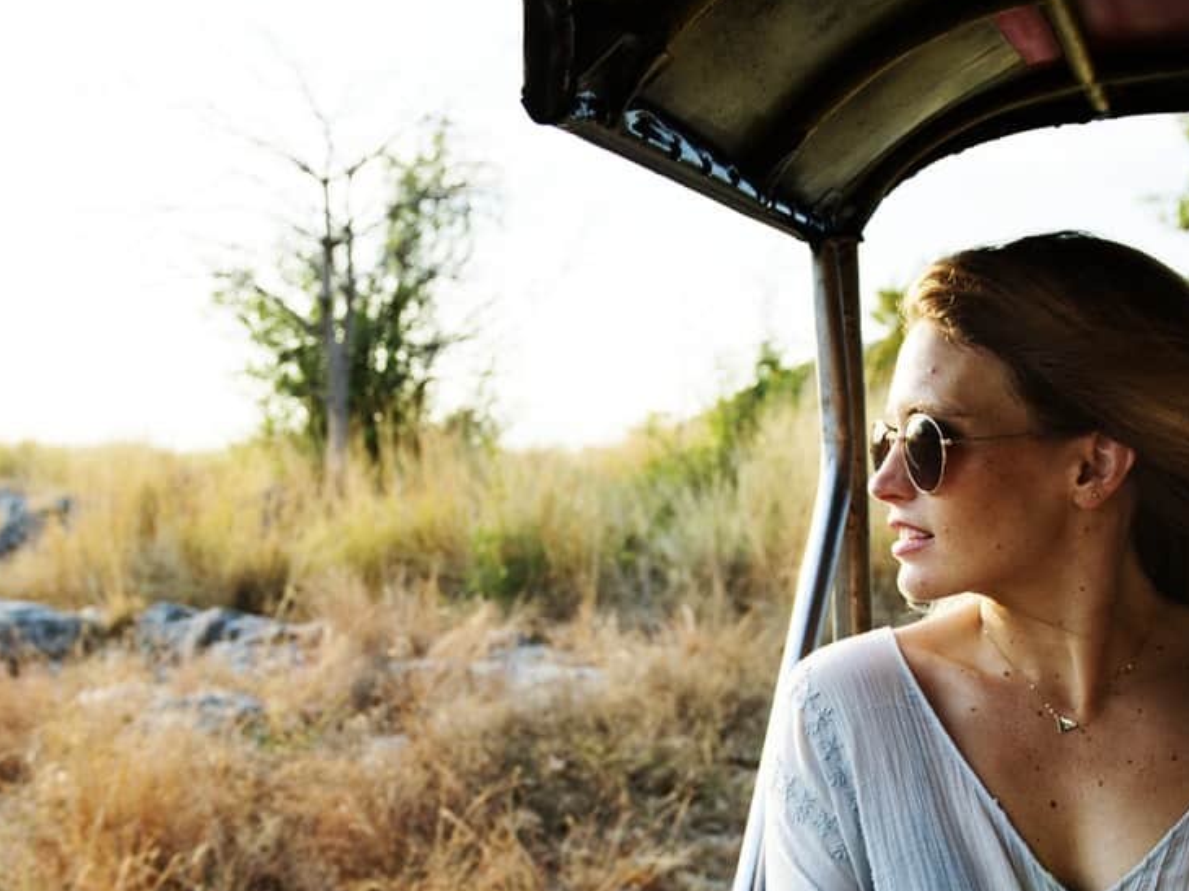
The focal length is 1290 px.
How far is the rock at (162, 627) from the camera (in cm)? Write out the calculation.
Opposite edges: (137, 615), (196, 615)
Physical size ≈ 33.6 cm
Size in pixels = 196 - 137 = 59 px
Distance = focal length × physical size / size in pixels = 1290 × 33.6 / 59 = 734.6 cm
